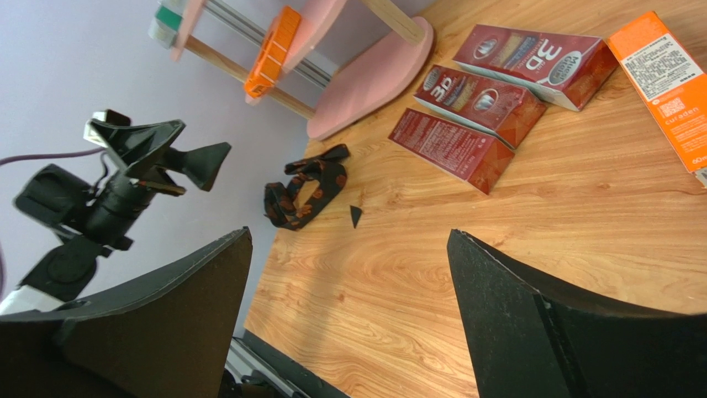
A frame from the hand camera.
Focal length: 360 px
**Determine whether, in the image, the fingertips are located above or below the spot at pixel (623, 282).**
above

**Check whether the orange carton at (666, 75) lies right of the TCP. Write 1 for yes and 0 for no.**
1

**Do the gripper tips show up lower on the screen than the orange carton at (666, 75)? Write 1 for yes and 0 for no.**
1

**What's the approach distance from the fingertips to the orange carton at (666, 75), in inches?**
6.4

